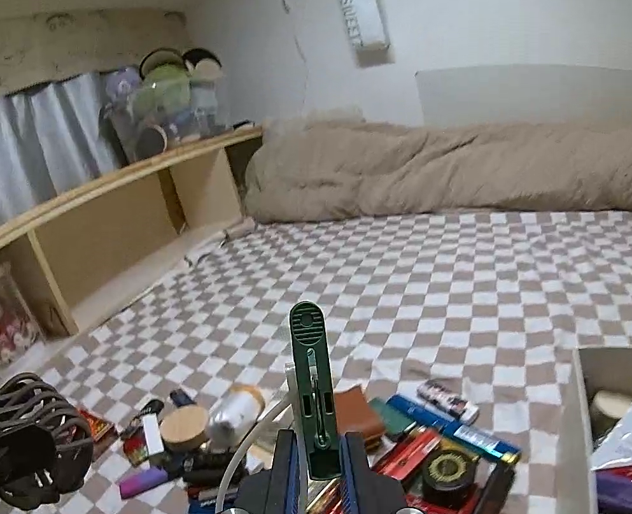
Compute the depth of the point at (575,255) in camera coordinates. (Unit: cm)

64.7 cm

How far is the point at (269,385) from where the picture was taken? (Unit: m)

0.509 m

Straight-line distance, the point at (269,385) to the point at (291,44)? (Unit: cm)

126.7 cm

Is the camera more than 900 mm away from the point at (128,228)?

Yes

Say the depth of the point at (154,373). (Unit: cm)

57.3 cm

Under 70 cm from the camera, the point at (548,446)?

Yes

